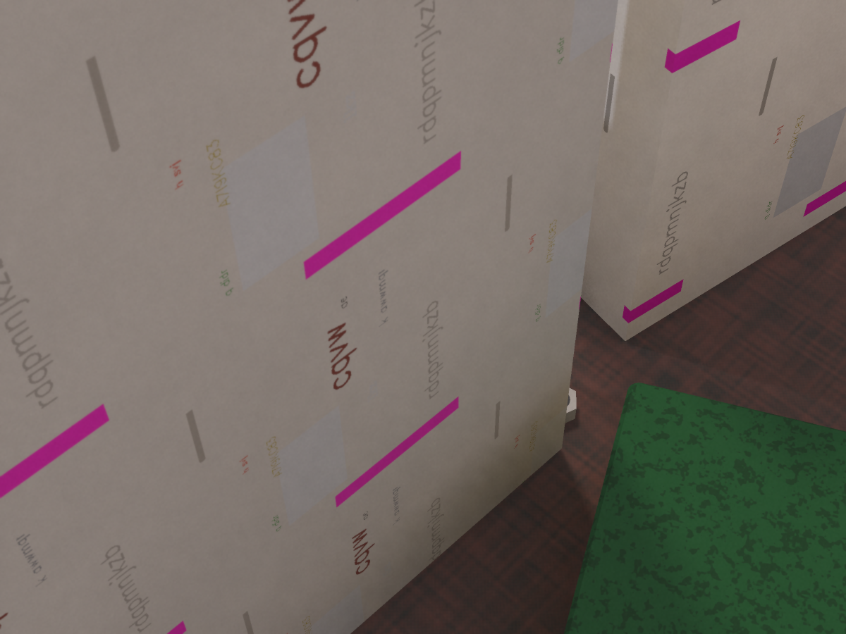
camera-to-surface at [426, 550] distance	12.5 inches.
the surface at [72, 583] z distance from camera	8.4 inches.
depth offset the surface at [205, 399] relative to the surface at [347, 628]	-4.0 inches.
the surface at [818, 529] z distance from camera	11.3 inches.
